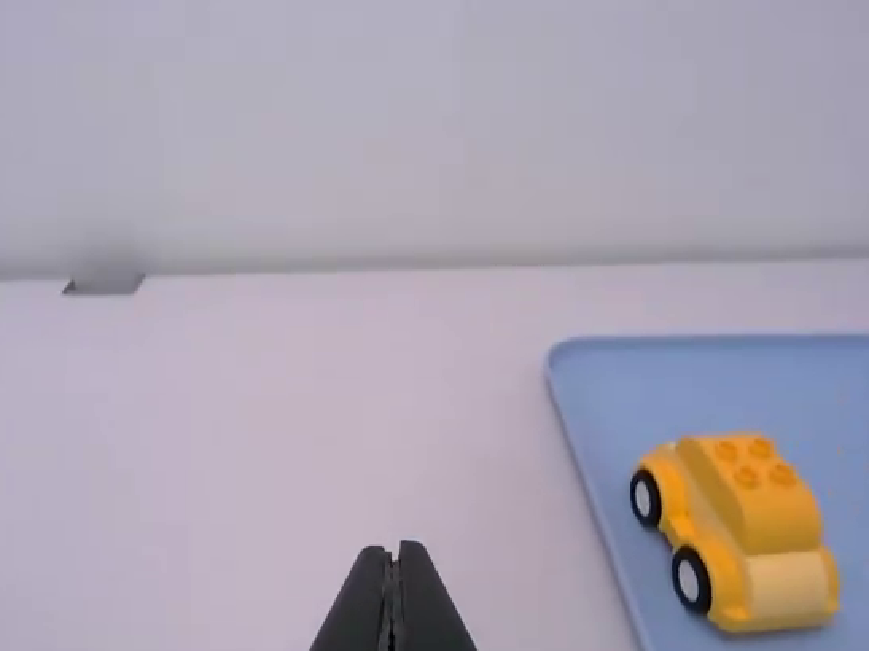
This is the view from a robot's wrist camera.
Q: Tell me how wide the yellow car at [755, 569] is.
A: 0.063 meters
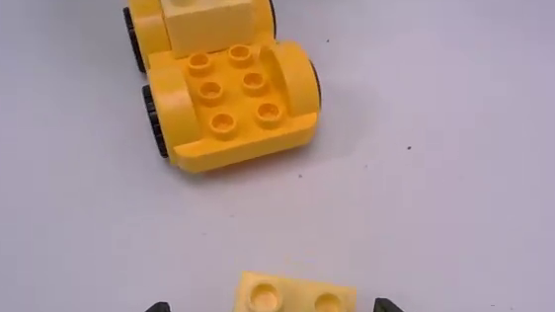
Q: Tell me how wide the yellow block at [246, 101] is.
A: 0.054 meters
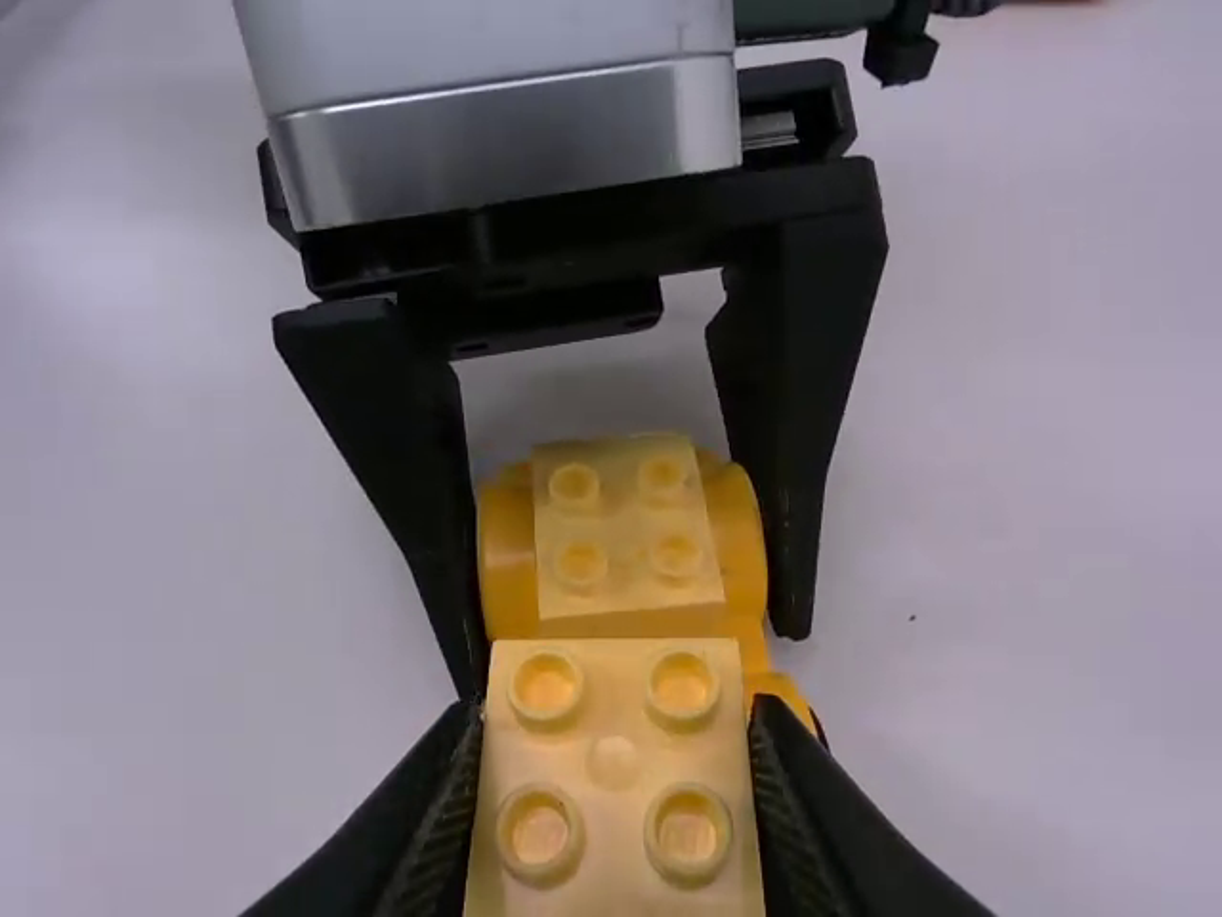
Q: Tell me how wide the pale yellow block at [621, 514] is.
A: 0.030 meters
